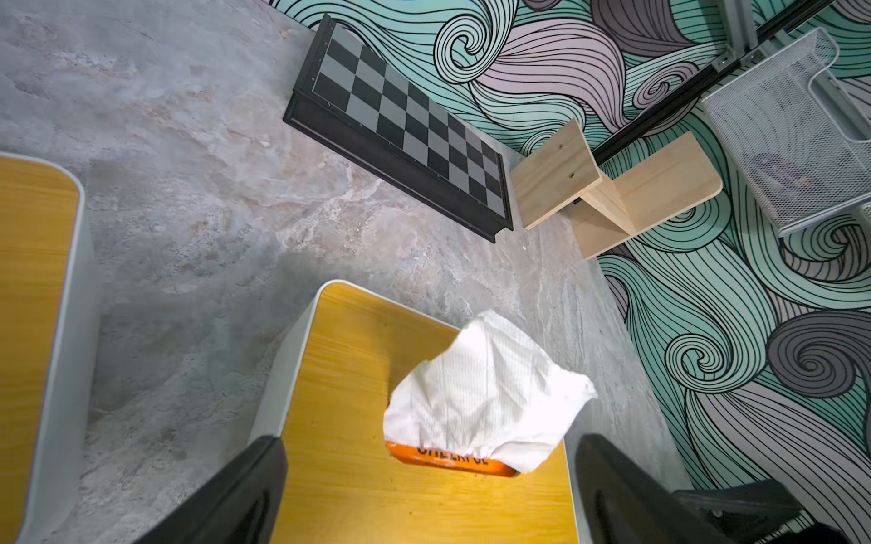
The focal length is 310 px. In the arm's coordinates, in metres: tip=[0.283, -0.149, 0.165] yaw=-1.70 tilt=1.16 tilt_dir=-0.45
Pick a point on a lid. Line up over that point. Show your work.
Lid: pixel (349, 376)
Spot straight below the gripper: (345, 463)
Error right in the picture: about -0.005 m
Error up in the picture: about 0.036 m
Picture right, in the arm's axes = (cos(yaw), sin(yaw)) = (cos(-1.70), sin(-1.70)) = (-0.129, -0.992)
Picture up, in the arm's axes = (-sin(yaw), cos(yaw)) = (0.992, -0.129)
Move = error right * picture right + error up * picture up = -0.005 * (-0.129, -0.992) + 0.036 * (0.992, -0.129) = (0.036, 0.000) m
Target = tip + move = (0.283, -0.149) + (0.036, 0.000) = (0.319, -0.149) m
Length of the move = sqrt(0.036^2 + 0.000^2) = 0.036 m
Lined up already (within 0.02 m)? 0.036 >= 0.02, so no
